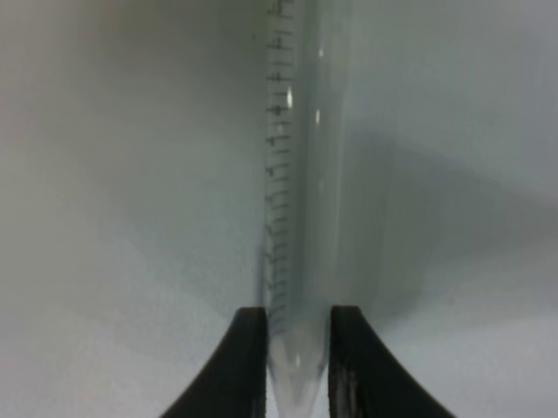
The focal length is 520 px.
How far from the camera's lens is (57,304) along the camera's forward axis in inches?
5.31

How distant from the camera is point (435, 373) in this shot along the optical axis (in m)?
0.127

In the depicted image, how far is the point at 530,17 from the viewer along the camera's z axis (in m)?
0.111

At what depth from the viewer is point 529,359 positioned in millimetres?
124

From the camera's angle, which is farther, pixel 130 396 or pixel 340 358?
pixel 130 396

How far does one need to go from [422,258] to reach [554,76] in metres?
0.048

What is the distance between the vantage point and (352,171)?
0.121m

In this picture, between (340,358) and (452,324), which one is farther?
(452,324)

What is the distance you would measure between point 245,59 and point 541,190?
0.236ft

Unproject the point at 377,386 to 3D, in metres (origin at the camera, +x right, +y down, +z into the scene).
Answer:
(0.016, 0.028, 0.084)

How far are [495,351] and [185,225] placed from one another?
7.9 cm

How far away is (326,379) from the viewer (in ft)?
0.435

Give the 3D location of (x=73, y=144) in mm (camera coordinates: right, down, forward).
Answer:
(-49, -16, 127)

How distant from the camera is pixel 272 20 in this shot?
0.384 feet

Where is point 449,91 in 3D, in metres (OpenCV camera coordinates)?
(0.038, -0.026, 0.115)

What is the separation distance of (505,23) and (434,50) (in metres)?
0.015

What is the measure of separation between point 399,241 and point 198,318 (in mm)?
53

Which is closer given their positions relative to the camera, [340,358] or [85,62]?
[340,358]

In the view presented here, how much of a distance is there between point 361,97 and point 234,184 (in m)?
0.035

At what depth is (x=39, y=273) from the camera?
134 mm

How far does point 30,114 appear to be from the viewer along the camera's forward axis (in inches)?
4.99
